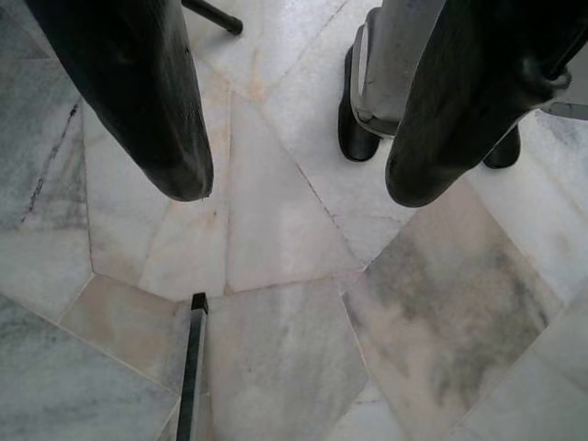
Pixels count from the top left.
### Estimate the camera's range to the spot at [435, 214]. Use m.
0.620 m.

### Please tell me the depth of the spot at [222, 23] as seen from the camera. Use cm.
56.1 cm.

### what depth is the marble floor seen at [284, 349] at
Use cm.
63.2 cm.

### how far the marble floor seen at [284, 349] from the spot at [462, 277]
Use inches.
12.9 in.

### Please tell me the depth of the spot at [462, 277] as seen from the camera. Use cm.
62.3 cm.

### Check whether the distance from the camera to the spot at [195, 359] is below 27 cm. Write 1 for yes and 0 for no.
0

